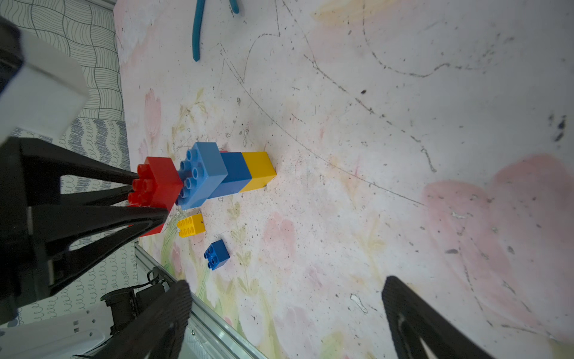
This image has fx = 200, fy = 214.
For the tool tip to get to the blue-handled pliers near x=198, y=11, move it 134 millimeters to the left, 159 millimeters up and 313 millimeters forward.
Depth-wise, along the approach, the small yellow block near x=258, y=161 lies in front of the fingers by 150 millimeters.
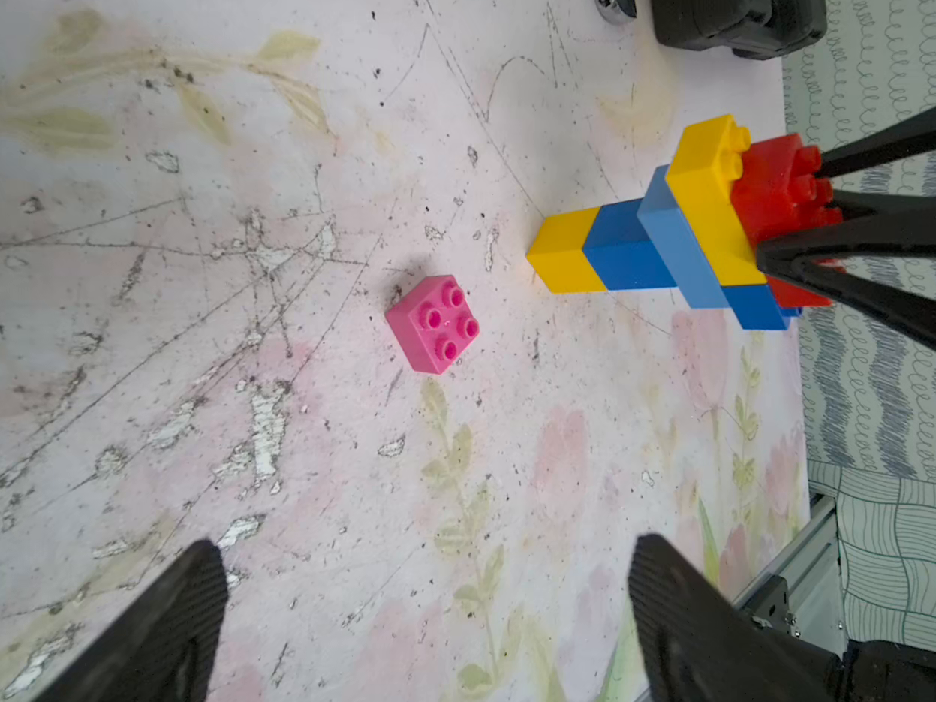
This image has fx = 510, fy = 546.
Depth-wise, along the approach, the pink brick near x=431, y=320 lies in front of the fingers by 131 millimeters.
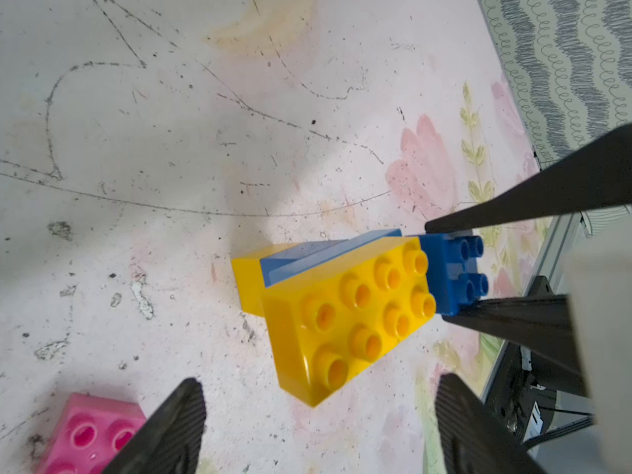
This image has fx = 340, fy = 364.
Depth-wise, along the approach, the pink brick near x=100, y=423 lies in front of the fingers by 28 millimeters.
